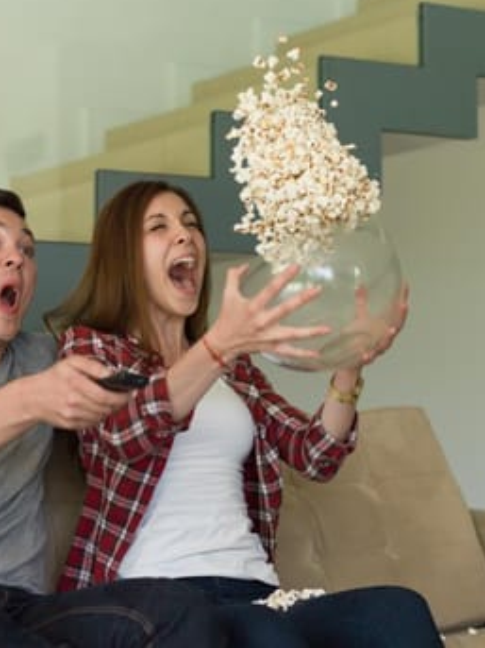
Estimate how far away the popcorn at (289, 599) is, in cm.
240.8
